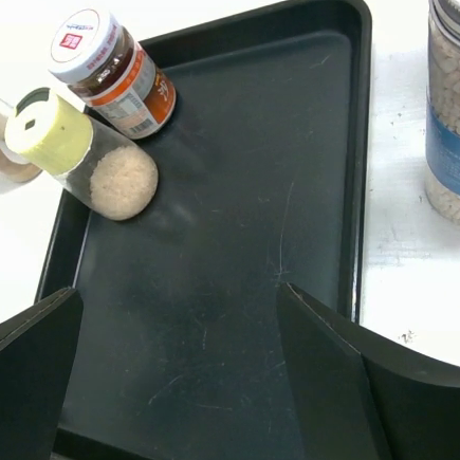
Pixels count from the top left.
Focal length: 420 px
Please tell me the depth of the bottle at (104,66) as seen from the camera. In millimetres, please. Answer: Roughly 287 millimetres.
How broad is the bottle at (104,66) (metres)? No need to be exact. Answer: I'd say 0.06 metres.
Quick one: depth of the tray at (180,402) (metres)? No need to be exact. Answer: Its depth is about 0.27 metres.
